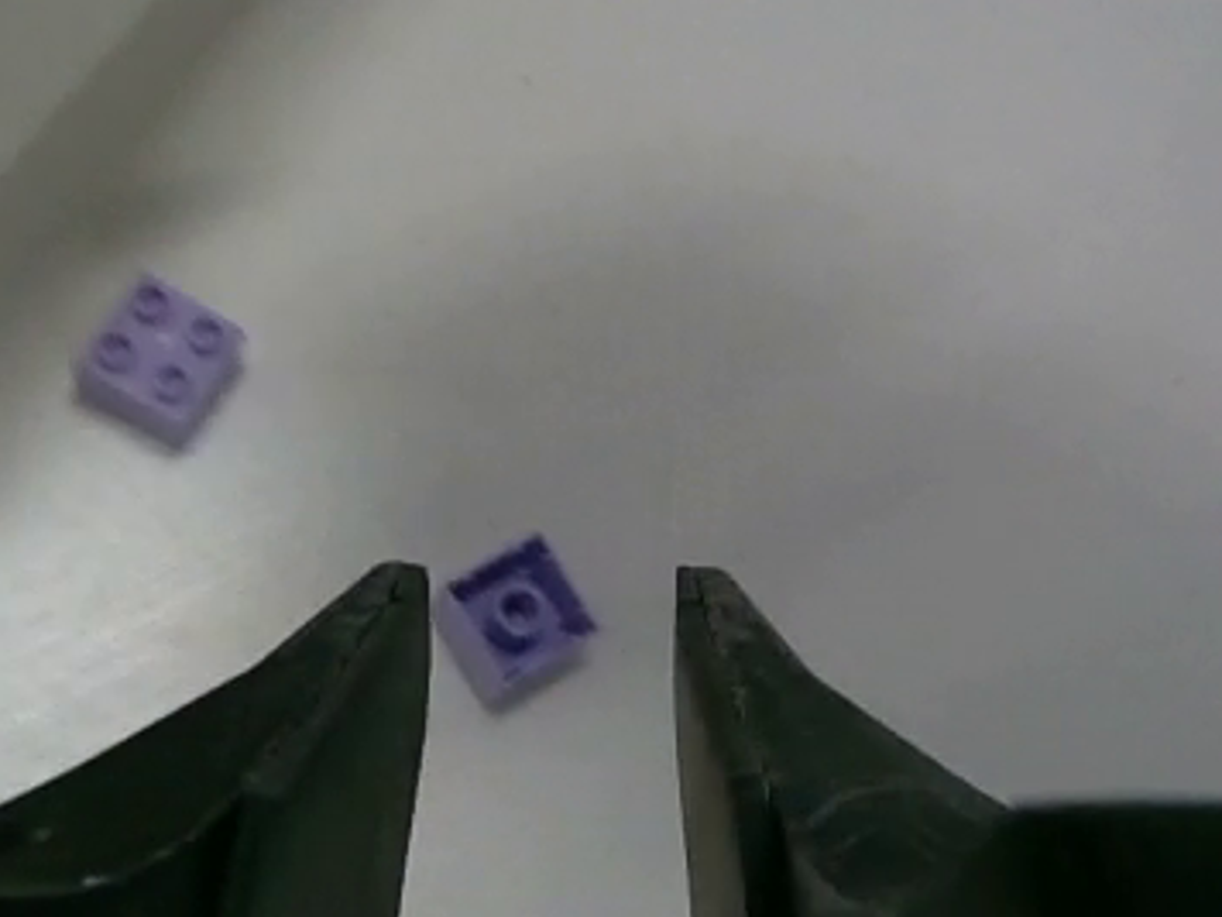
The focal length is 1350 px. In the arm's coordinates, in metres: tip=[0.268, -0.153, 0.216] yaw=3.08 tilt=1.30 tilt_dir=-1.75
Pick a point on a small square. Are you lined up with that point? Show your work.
Small square: pixel (509, 619)
Going straight down, the gripper lands at: (260, 813)
Gap right in the picture ~ 0.059 m
Gap up in the picture ~ 0.051 m
Picture right, in the arm's axes = (cos(yaw), sin(yaw)) = (cos(3.08), sin(3.08)) = (-0.998, 0.062)
Picture up, in the arm's axes = (-sin(yaw), cos(yaw)) = (-0.062, -0.998)
Move = gap right * picture right + gap up * picture up = 0.059 * (-0.998, 0.062) + 0.051 * (-0.062, -0.998) = (-0.062, -0.047) m
Goal = tip + move = (0.268, -0.153) + (-0.062, -0.047) = (0.206, -0.200) m
Distance to move = sqrt((-0.062)**2 + (-0.047)**2) = 0.078 m
Lined up (within 0.02 m)? 0.078 >= 0.02, so no
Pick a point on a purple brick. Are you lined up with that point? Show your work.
Purple brick: pixel (159, 362)
Going straight down, the gripper lands at: (260, 813)
Gap right in the picture ~ -0.038 m
Gap up in the picture ~ 0.106 m
Picture right, in the arm's axes = (cos(yaw), sin(yaw)) = (cos(3.08), sin(3.08)) = (-0.998, 0.062)
Picture up, in the arm's axes = (-sin(yaw), cos(yaw)) = (-0.062, -0.998)
Move = gap right * picture right + gap up * picture up = -0.038 * (-0.998, 0.062) + 0.106 * (-0.062, -0.998) = (0.031, -0.108) m
Goal = tip + move = (0.268, -0.153) + (0.031, -0.108) = (0.299, -0.261) m
Distance to move = sqrt(0.031**2 + (-0.108)**2) = 0.112 m
Lined up (within 0.02 m)? 0.112 >= 0.02, so no
